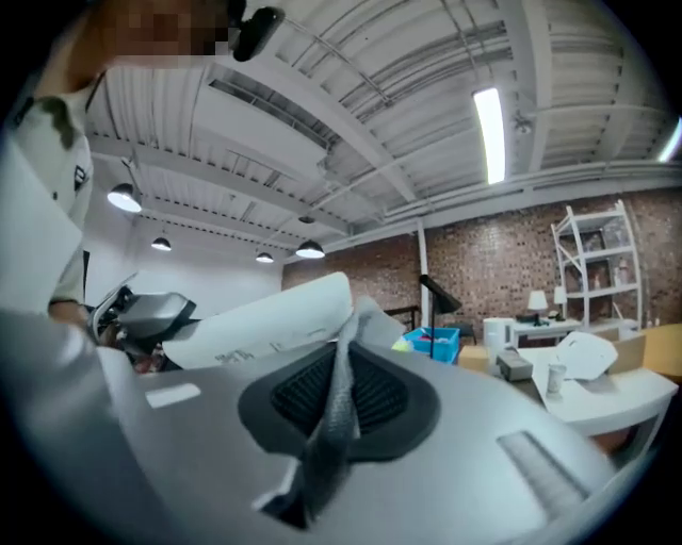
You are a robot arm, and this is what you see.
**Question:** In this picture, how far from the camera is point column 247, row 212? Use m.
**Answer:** 3.395 metres

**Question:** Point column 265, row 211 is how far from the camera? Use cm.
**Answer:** 346.0 centimetres

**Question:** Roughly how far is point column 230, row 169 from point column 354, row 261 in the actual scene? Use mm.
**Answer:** 3099 millimetres

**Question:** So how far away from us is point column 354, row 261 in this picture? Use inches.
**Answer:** 151.3 inches

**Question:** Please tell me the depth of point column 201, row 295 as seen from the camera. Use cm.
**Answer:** 420.0 centimetres

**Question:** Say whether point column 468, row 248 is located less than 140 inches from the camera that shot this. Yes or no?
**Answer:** yes

